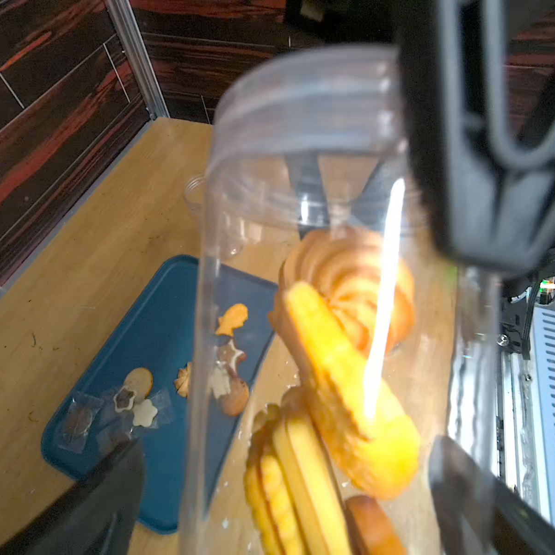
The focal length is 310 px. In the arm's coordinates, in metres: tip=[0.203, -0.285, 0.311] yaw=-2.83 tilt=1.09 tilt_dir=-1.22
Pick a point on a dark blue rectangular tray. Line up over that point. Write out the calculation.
Dark blue rectangular tray: pixel (151, 340)
Spot straight below the gripper: (303, 502)
Offset right in the image: about -0.212 m
Offset up in the image: about 0.182 m
Image right, in the arm's axes = (cos(yaw), sin(yaw)) = (cos(-2.83), sin(-2.83)) = (-0.952, -0.307)
Image up, in the arm's axes = (-sin(yaw), cos(yaw)) = (0.307, -0.952)
Move = offset right * image right + offset up * image up = -0.212 * (-0.952, -0.307) + 0.182 * (0.307, -0.952) = (0.258, -0.108) m
Target = tip + move = (0.203, -0.285) + (0.258, -0.108) = (0.461, -0.393) m
Distance to move = sqrt(0.258^2 + (-0.108)^2) = 0.280 m
Lined up before moving (within 0.02 m)? 0.280 >= 0.02, so no
